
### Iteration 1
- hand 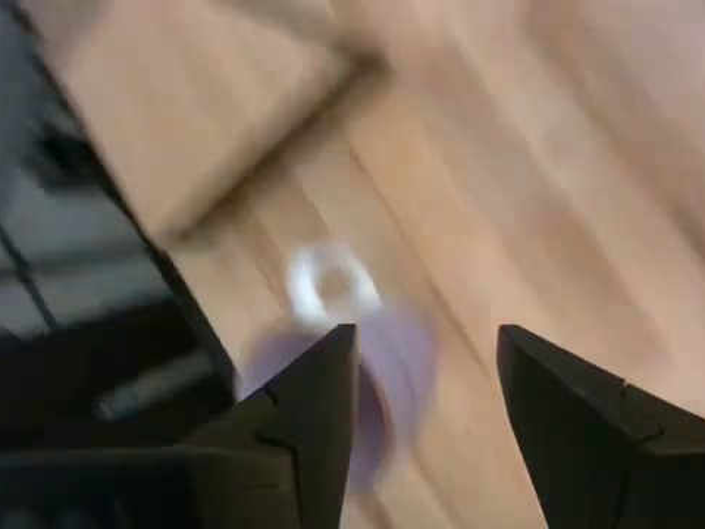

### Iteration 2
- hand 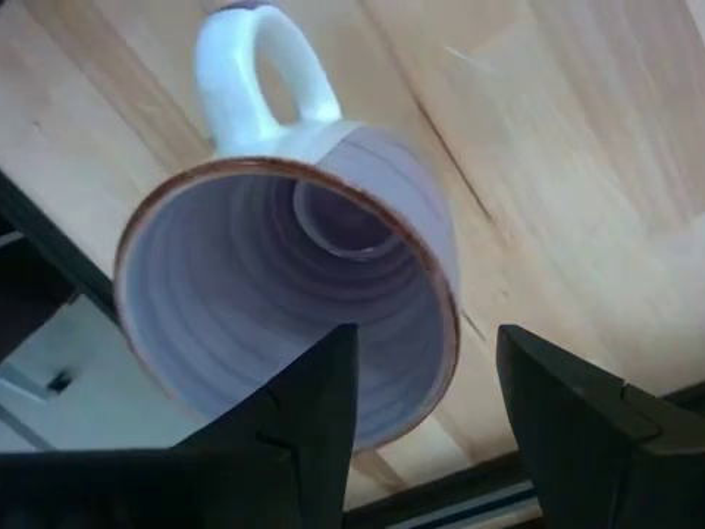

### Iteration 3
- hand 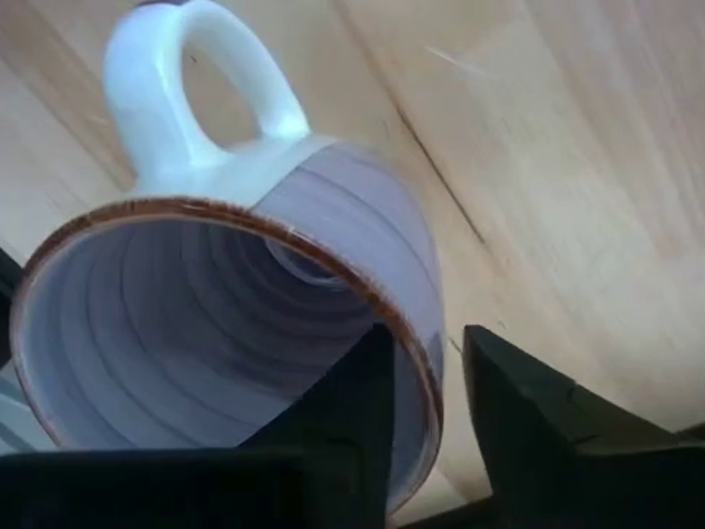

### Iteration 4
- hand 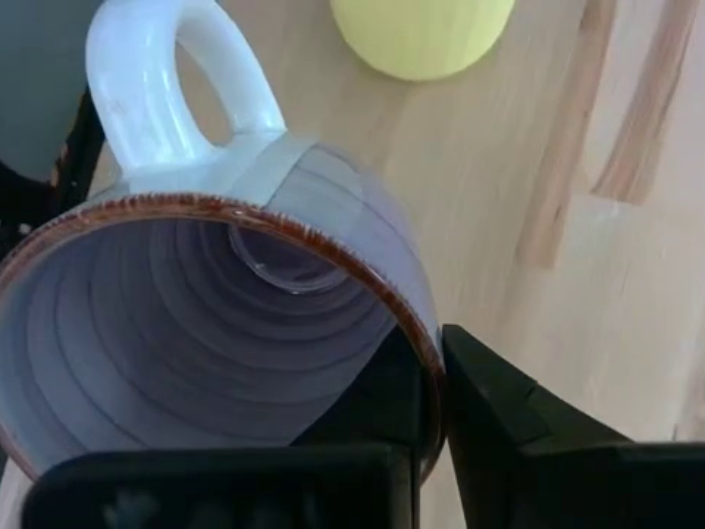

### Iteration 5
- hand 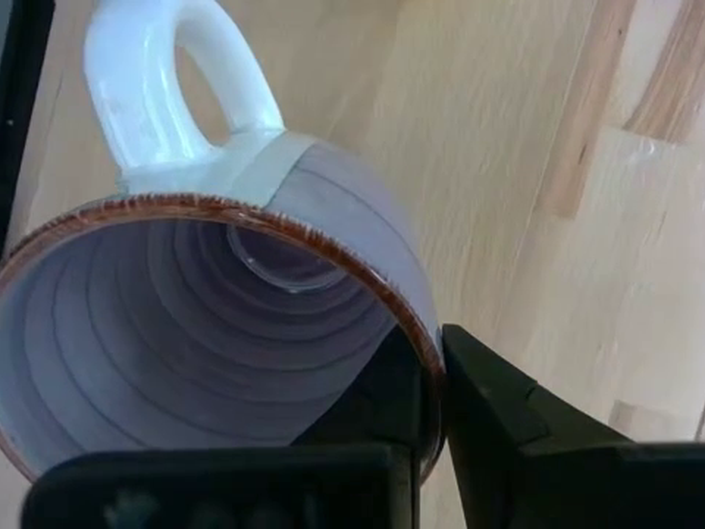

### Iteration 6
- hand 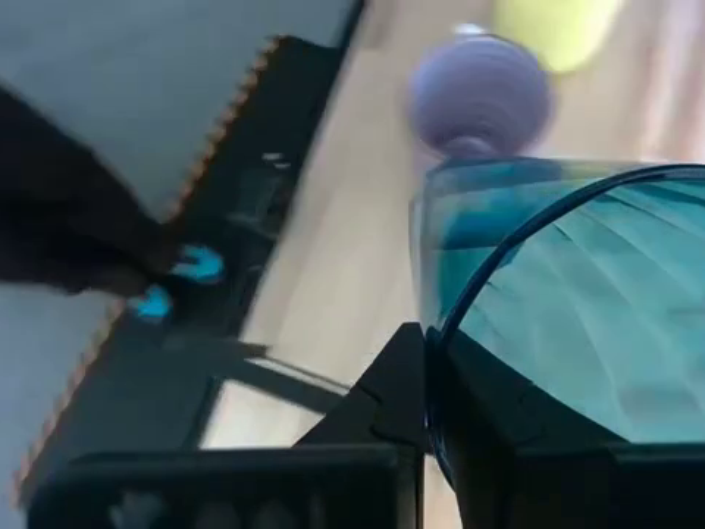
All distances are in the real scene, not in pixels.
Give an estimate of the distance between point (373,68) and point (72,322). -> 131.8 cm
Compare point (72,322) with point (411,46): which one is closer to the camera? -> point (411,46)
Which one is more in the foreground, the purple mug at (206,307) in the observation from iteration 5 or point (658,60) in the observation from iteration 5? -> the purple mug at (206,307) in the observation from iteration 5
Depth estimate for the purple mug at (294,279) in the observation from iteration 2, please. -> 18.7 cm
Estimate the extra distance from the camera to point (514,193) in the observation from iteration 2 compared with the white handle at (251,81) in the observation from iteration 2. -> 8.2 cm
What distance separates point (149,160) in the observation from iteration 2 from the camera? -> 22.1 cm
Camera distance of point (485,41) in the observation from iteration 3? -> 14.7 cm
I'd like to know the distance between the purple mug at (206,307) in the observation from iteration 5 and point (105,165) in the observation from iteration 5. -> 14.6 cm
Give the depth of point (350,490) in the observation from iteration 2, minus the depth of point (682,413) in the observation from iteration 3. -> 10.4 cm
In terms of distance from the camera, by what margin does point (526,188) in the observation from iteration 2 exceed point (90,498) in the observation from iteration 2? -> 15.4 cm
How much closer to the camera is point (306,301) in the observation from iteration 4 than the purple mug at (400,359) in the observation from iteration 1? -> 8.6 cm
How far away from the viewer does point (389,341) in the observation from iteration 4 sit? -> 9.3 cm
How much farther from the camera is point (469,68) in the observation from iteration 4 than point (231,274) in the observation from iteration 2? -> 7.4 cm
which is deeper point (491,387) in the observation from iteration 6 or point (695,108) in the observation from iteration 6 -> point (695,108) in the observation from iteration 6
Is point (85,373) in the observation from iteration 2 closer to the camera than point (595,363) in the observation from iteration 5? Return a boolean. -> false
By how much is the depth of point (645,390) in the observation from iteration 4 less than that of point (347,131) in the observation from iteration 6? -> 16.4 cm
